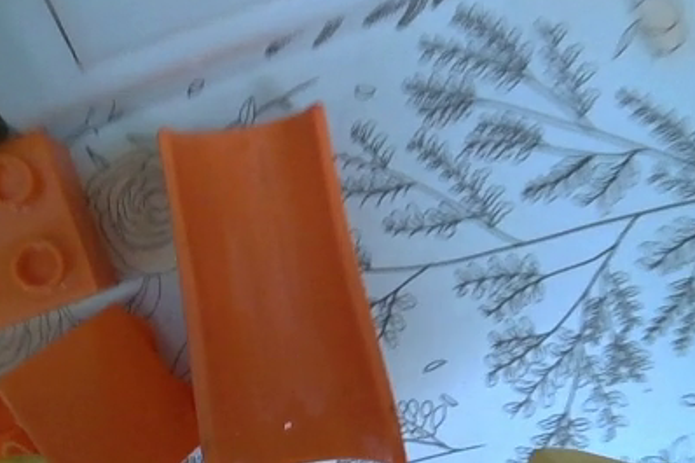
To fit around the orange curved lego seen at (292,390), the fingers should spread 3.0 cm.
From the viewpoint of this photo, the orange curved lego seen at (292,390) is 11.3 cm away.
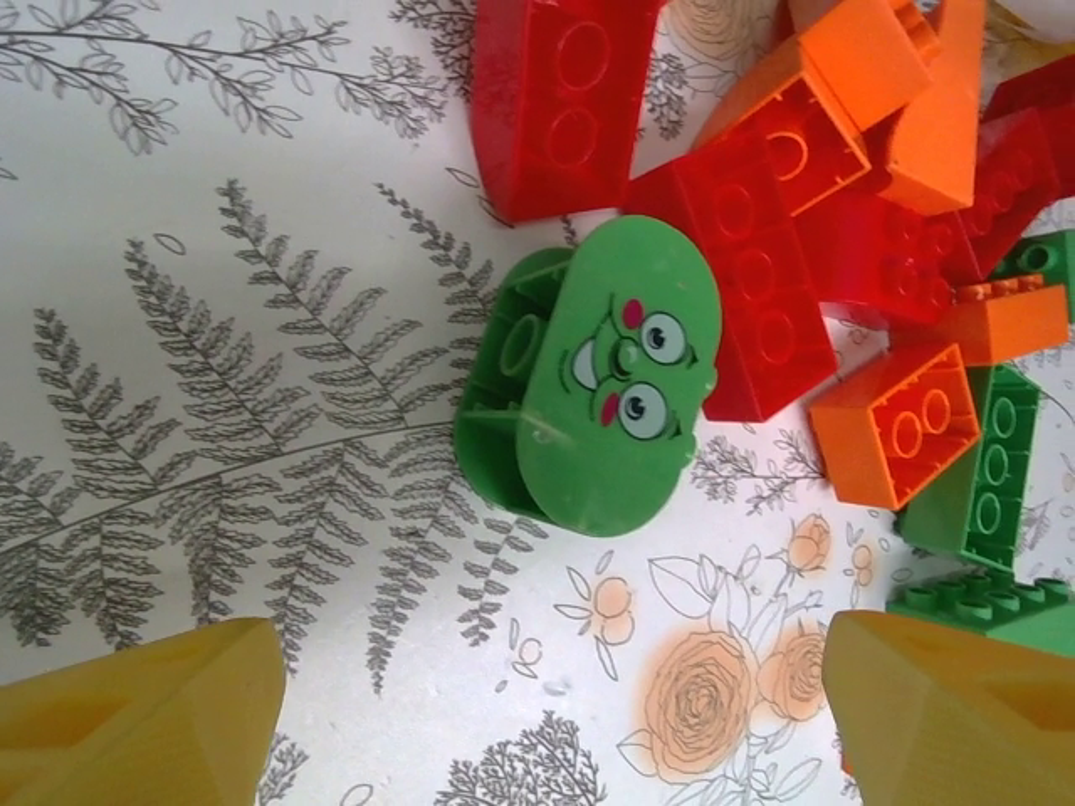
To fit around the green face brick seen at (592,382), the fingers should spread 4.8 cm.
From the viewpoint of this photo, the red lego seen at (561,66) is 12.7 cm away.
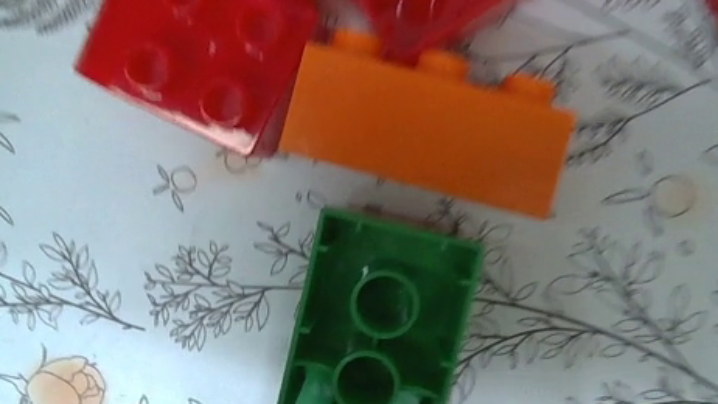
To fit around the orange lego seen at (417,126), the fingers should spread 2.4 cm.
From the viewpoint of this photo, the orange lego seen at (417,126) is 10.3 cm away.
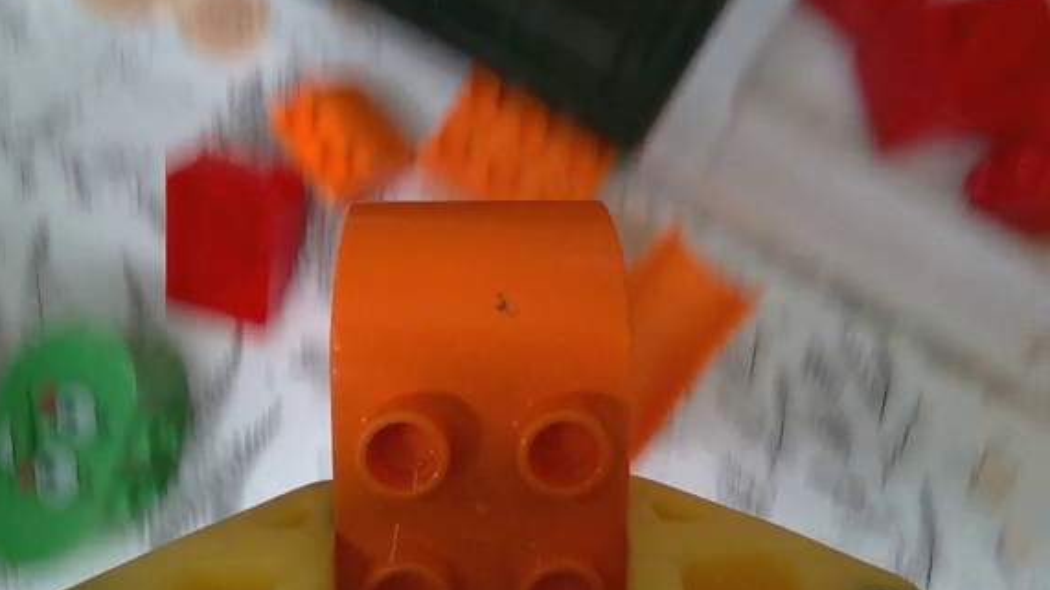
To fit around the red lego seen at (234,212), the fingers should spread 3.6 cm.
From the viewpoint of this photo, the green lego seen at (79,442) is 18.0 cm away.
